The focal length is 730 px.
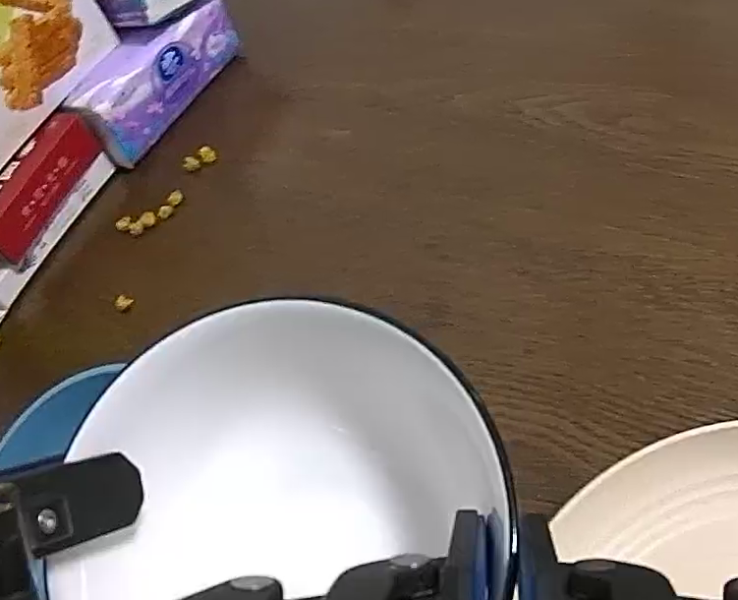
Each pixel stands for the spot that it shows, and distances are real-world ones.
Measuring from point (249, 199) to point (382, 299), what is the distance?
0.429 ft

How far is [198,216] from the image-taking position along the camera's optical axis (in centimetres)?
46.7

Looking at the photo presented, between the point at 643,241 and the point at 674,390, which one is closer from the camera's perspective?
the point at 674,390

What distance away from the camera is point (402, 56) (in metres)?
0.506

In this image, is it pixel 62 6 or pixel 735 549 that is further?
pixel 62 6

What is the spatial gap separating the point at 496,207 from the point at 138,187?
266 mm

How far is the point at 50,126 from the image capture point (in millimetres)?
491

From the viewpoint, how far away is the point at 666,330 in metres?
0.324

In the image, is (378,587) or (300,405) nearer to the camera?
(378,587)

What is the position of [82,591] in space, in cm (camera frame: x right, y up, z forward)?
(-7.0, -6.6, 15.3)

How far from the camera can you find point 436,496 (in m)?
0.163

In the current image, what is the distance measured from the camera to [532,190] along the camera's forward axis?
0.397m

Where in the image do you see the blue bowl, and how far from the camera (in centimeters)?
(33, 427), 31.9 centimeters

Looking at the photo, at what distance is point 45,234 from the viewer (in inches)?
19.25

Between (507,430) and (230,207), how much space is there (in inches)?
9.41

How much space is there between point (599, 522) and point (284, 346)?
0.487ft

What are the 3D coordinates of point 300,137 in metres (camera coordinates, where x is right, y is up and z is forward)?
(-0.048, 0.109, 0.483)

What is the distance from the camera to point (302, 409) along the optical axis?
178mm
